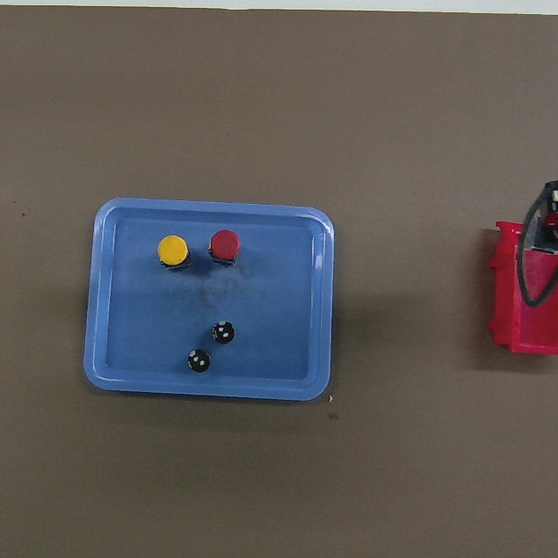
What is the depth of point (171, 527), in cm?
81.5
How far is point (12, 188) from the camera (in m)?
0.873
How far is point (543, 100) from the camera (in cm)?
88.3
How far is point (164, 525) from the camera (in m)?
0.815
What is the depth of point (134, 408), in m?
0.839
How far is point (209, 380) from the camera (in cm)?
81.7
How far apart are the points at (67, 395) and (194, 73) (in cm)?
50.0
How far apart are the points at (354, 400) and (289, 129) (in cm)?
39.8
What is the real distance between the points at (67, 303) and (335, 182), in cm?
42.1
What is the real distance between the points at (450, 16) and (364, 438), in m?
0.630
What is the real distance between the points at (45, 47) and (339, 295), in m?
0.563
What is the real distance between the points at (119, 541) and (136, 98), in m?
0.623
